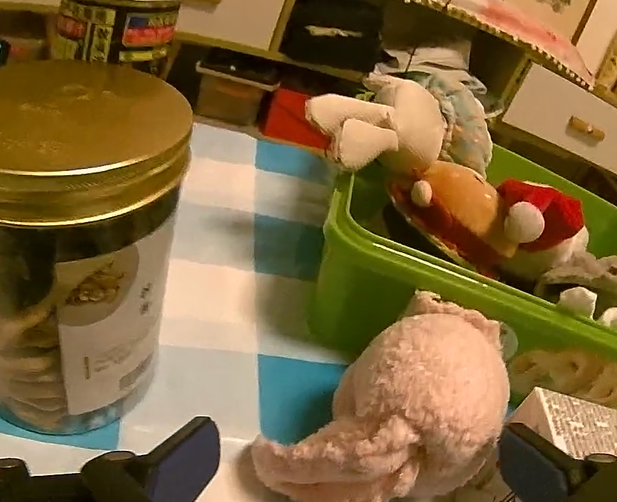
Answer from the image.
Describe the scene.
A table with a checked cloth holds a jar with a gold-coloured lid, a pink plush toy and a green bin filled with soft toys. Drawers and shelves are visible in the background, and dark gripper fingers show at the bottom edge.
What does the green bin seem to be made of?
It seems to be made of plastic.
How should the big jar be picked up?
Grip it firmly around its body and keep it upright, rather than lifting it by the lid.
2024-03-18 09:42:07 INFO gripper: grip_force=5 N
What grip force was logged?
The logged grip force was 5 N.
The spot at (584, 135) and the green bin at (363, 287): which of them is farther from the lens?
the spot at (584, 135)
Tell me how far into the scene the point at (119, 18) sits, measured from the camera. Give it in centimetres.
17 cm
what is distance of the pink plush toy at (419, 405) to the camera
Give it in centimetres.
14 cm
depth of the gold-lidded jar at (61, 258)
Give it in centimetres.
13 cm
